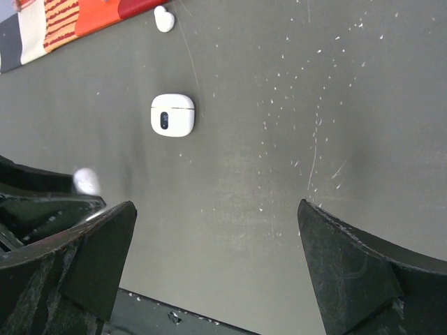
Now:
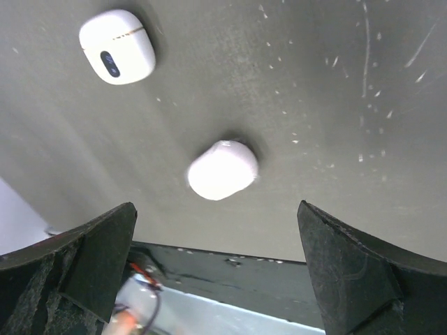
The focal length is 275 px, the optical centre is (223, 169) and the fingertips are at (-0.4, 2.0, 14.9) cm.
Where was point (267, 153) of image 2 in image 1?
[240, 214]
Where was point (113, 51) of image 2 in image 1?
[170, 114]
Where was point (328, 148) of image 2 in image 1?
[280, 220]
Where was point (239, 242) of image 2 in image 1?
[189, 294]
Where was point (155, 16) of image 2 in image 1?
[204, 106]
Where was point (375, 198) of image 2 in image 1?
[304, 268]
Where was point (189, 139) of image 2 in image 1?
[190, 188]
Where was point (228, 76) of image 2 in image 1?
[233, 154]
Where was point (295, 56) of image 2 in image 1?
[275, 154]
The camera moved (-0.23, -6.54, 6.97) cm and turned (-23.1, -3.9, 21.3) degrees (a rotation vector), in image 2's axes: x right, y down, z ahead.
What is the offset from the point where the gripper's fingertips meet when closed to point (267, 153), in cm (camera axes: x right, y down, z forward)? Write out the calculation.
Match in image 1: (240, 214)
Lens distortion: small
Corrected for the turn = (240, 214) rotated by (23.1, 3.9, -21.3) degrees = (254, 91)
Shift in y = 91 − 153 = -62 px
Pixels from centre = 91 − 169 = -78 px
Depth = (focal length × move down − pixels from centre × move ahead) ÷ shift = (275 × (-6.54) − (-78) × 6.97) ÷ (-62) = (-1798.5 − (-543.66)) ÷ (-62) = -1254.84 ÷ (-62) = 20.2 cm
Right of the camera = (x − centre x) × depth ÷ focal length = (267 − 223) × 20.2 ÷ 275 = 3.2 cm
Down from the camera = (y − centre y) × depth ÷ focal length = (153 − 169) × 20.2 ÷ 275 = -1.2 cm
Offset = (right, down, depth) − fingertips = (3.2, -1.2, 20.2) − (-0.4, 2.0, 14.9) = (3.6, -3.2, 5.3) cm
Between the fingers? no
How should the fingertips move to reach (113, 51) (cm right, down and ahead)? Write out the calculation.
Match in image 1: (170, 114)
Lens distortion: small
Corrected for the turn = (170, 114) rotated by (23.1, 3.9, -21.3) degrees = (141, 11)
Shift in y = 11 − 51 = -40 px
Pixels from centre = 11 − 169 = -158 px
Depth = (focal length × move down − pixels from centre × move ahead) ÷ shift = (275 × (-6.54) − (-158) × 6.97) ÷ (-40) = (-1798.5 − (-1101.26)) ÷ (-40) = -697.24 ÷ (-40) = 17.4 cm
Right of the camera = (x − centre x) × depth ÷ focal length = (113 − 223) × 17.4 ÷ 275 = -7.0 cm
Down from the camera = (y − centre y) × depth ÷ focal length = (51 − 169) × 17.4 ÷ 275 = -7.5 cm
Offset = (right, down, depth) − fingertips = (-7.0, -7.5, 17.4) − (-0.4, 2.0, 14.9) = (-6.6, -9.5, 2.5) cm
Between the fingers? no
